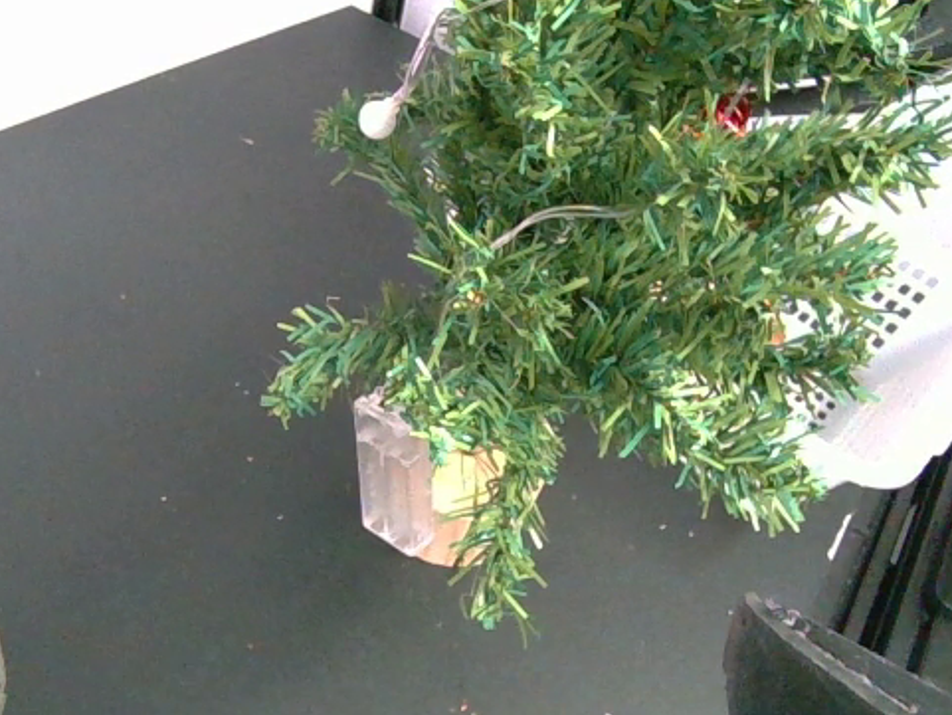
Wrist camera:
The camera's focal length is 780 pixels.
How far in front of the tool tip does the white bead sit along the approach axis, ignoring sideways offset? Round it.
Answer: 8 inches
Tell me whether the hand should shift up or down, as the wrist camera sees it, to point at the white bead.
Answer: up
